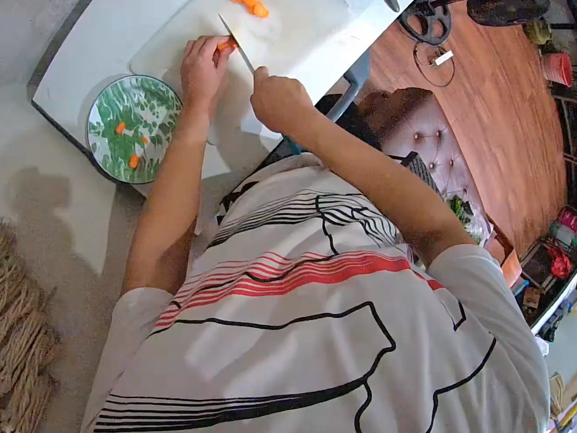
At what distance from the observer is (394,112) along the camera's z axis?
104.8 centimetres

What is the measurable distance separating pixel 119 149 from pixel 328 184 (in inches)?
16.52

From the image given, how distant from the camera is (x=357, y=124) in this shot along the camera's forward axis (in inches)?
45.00

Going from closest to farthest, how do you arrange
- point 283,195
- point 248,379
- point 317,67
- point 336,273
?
point 248,379 < point 336,273 < point 283,195 < point 317,67

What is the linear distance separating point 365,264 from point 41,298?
13.79 inches

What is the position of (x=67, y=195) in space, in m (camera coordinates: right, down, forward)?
(-0.391, -0.036, 0.373)

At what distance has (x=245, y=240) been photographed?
0.282 m

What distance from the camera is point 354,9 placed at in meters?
0.444

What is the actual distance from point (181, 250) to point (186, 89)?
0.265 metres

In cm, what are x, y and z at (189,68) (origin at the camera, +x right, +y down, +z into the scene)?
(-15.4, -24.4, 38.1)

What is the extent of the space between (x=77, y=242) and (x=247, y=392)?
0.371 metres

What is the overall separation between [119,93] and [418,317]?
1.887ft

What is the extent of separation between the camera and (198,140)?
1.320 feet

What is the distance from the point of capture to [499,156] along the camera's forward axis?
1.611 meters

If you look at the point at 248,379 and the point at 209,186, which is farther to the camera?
the point at 209,186

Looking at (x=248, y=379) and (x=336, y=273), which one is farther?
(x=336, y=273)

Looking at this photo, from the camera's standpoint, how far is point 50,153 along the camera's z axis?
0.378m

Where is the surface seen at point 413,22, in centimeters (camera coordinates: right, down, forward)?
(77.9, -107.5, 116.6)

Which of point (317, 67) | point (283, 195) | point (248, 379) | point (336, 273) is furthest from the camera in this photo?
point (317, 67)

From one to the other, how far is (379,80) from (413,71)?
23.9 cm

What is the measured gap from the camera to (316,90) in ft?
1.678

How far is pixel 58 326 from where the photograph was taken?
202 mm
